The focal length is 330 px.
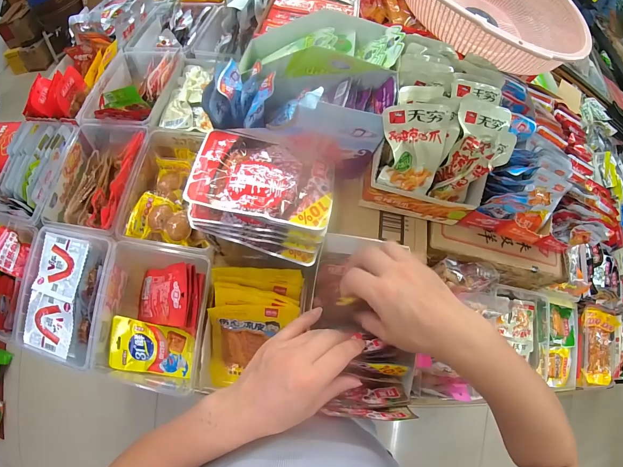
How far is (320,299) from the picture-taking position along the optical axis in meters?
0.42

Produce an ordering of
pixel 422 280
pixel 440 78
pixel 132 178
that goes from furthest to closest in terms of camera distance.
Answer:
pixel 132 178, pixel 440 78, pixel 422 280

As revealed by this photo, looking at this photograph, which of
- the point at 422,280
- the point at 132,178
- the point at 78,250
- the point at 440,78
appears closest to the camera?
the point at 422,280

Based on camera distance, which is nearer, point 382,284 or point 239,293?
point 382,284

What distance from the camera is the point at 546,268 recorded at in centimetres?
43.7

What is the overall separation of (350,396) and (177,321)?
262 millimetres

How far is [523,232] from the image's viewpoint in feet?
1.34

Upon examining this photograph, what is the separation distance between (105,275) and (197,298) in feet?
0.47

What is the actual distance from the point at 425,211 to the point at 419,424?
58.48 inches

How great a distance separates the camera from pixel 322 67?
1.154 feet

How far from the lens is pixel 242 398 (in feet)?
0.84

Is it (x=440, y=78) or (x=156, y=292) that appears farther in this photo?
(x=156, y=292)

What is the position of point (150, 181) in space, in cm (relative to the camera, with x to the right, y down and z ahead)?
(-29.2, -9.9, 54.5)

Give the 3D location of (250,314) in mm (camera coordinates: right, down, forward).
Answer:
(-84, 110, 438)

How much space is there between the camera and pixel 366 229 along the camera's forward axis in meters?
0.42

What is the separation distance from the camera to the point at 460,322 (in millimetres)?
256

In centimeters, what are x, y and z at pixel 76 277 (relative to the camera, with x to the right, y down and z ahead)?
(-34.8, 5.5, 39.0)

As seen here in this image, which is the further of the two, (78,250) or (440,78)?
(78,250)

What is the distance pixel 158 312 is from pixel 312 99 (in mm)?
367

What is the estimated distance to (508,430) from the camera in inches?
9.77

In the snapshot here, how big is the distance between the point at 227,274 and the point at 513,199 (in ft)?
1.28

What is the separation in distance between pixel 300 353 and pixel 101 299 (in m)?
0.30

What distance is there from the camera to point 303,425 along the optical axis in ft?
1.00
